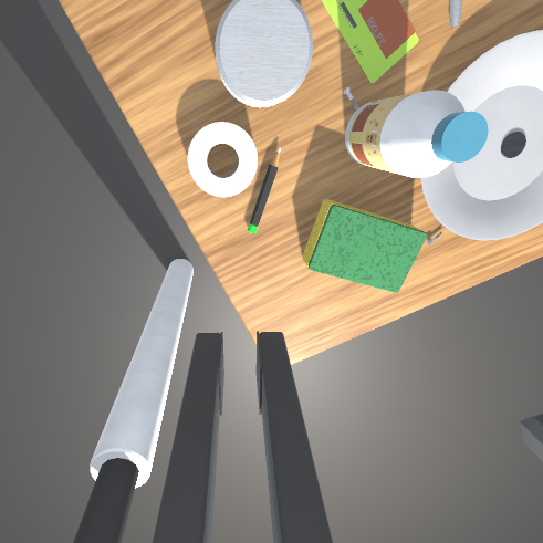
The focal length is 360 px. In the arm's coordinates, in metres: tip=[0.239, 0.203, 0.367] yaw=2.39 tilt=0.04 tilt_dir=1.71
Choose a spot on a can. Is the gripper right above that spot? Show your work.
Can: pixel (263, 50)
Spot straight below the gripper: (229, 203)
Error right in the image ≈ 0.031 m
Error up in the image ≈ 0.134 m
Image right, in the arm's axes = (cos(yaw), sin(yaw)) = (cos(2.39), sin(2.39)) = (-0.731, 0.683)
Image up, in the arm's axes = (-sin(yaw), cos(yaw)) = (-0.683, -0.731)
Move = error right × image right + error up × image up = 0.031 × (-0.731, 0.683) + 0.134 × (-0.683, -0.731) = (-0.114, -0.077) m
Target = tip + move = (0.239, 0.203) + (-0.114, -0.077) = (0.125, 0.126) m
Distance to move = √((-0.114)² + (-0.077)²) = 0.138 m
Lined up (within 0.02 m)? 0.138 ≥ 0.02, so no
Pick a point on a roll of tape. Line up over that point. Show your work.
Roll of tape: pixel (201, 165)
Spot straight below the gripper: (229, 203)
Error right in the image ≈ -0.028 m
Error up in the image ≈ 0.041 m
Image right, in the arm's axes = (cos(yaw), sin(yaw)) = (cos(2.39), sin(2.39)) = (-0.731, 0.683)
Image up, in the arm's axes = (-sin(yaw), cos(yaw)) = (-0.683, -0.731)
Move = error right × image right + error up × image up = -0.028 × (-0.731, 0.683) + 0.041 × (-0.683, -0.731) = (-0.008, -0.049) m
Target = tip + move = (0.239, 0.203) + (-0.008, -0.049) = (0.231, 0.154) m
Distance to move = √((-0.008)² + (-0.049)²) = 0.050 m
Lined up already (within 0.02 m)? 0.050 ≥ 0.02, so no
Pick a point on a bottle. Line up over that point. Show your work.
Bottle: pixel (415, 134)
Spot straight below the gripper: (229, 203)
Error right in the image ≈ 0.131 m
Error up in the image ≈ 0.071 m
Image right, in the arm's axes = (cos(yaw), sin(yaw)) = (cos(2.39), sin(2.39)) = (-0.731, 0.683)
Image up, in the arm's axes = (-sin(yaw), cos(yaw)) = (-0.683, -0.731)
Move = error right × image right + error up × image up = 0.131 × (-0.731, 0.683) + 0.071 × (-0.683, -0.731) = (-0.144, 0.038) m
Target = tip + move = (0.239, 0.203) + (-0.144, 0.038) = (0.095, 0.241) m
Distance to move = √((-0.144)² + 0.038²) = 0.149 m
Lined up already (within 0.02 m)? 0.149 ≥ 0.02, so no
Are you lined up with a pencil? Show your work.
Pencil: pixel (263, 194)
Spot straight below the gripper: (229, 203)
Error right in the image ≈ 0.036 m
Error up in the image ≈ 0.012 m
Image right, in the arm's axes = (cos(yaw), sin(yaw)) = (cos(2.39), sin(2.39)) = (-0.731, 0.683)
Image up, in the arm's axes = (-sin(yaw), cos(yaw)) = (-0.683, -0.731)
Move = error right × image right + error up × image up = 0.036 × (-0.731, 0.683) + 0.012 × (-0.683, -0.731) = (-0.035, 0.016) m
Target = tip + move = (0.239, 0.203) + (-0.035, 0.016) = (0.204, 0.219) m
Distance to move = √((-0.035)² + 0.016²) = 0.038 m
Lined up (within 0.02 m)? 0.038 ≥ 0.02, so no
